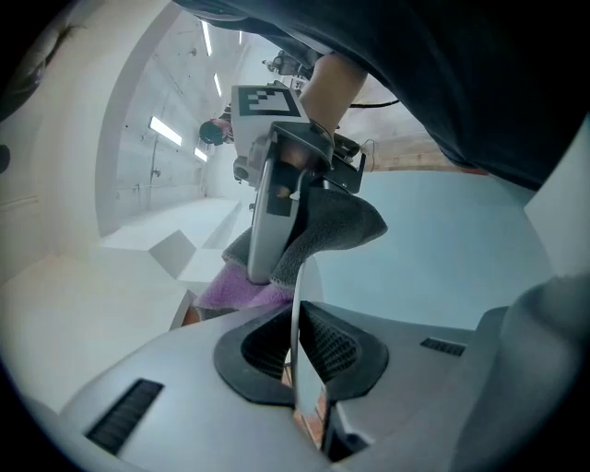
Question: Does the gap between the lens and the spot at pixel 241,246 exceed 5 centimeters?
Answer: yes

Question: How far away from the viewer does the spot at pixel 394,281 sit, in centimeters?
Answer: Measured from the camera, the spot at pixel 394,281 is 31.1 centimeters away.

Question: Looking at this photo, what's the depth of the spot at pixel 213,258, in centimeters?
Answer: The spot at pixel 213,258 has a depth from the camera of 88.4 centimeters.

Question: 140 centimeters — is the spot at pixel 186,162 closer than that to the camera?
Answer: no

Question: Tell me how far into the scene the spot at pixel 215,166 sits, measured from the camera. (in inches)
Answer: The distance between the lens and the spot at pixel 215,166 is 169.1 inches.

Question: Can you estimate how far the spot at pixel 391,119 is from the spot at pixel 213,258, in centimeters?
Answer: As the crow flies, the spot at pixel 213,258 to the spot at pixel 391,119 is 169.3 centimeters.

